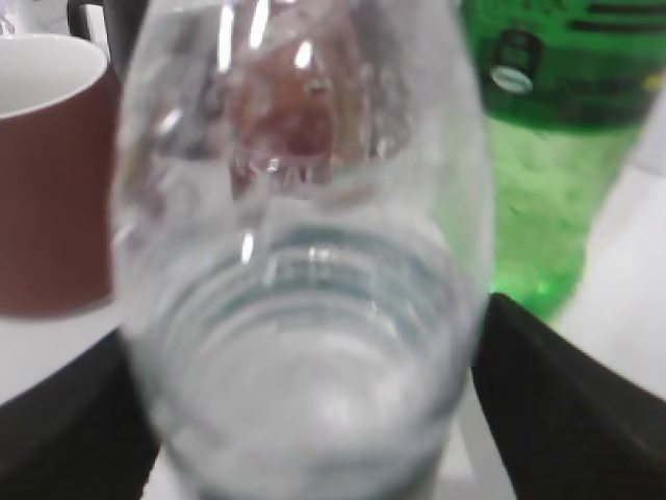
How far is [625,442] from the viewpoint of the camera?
0.069m

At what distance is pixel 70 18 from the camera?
1.022 feet

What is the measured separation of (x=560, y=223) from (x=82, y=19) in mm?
302

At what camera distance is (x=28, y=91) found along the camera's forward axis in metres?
0.204

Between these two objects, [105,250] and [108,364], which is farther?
[105,250]

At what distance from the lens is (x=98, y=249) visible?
186 millimetres

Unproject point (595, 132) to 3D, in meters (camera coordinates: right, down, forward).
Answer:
(0.065, -0.024, 0.128)

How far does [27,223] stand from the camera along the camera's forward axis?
16.4 cm

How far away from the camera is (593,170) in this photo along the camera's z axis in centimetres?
13.8

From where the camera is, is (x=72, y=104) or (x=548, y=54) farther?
(x=72, y=104)

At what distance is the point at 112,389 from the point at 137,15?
0.738ft

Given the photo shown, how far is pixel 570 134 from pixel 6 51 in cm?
20.6

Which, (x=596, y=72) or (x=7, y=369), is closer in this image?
(x=596, y=72)

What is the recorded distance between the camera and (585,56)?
4.57 inches

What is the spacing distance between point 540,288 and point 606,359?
1.59 inches

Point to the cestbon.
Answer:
(303, 270)

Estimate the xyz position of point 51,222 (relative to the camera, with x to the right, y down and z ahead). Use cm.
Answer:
(-9.3, -0.3, 16.9)

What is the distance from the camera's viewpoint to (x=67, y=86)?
8.01 inches
